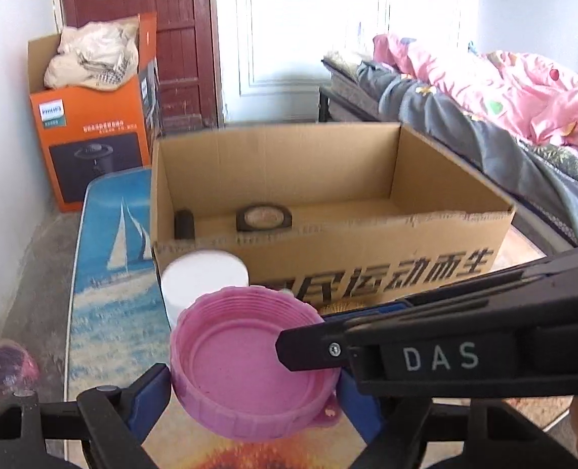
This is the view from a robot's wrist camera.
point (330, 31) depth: 194.9 cm
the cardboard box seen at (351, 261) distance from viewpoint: 27.3 cm
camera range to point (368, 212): 48.6 cm
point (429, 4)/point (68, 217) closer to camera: point (68, 217)
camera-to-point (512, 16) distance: 207.9 cm
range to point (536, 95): 96.6 cm
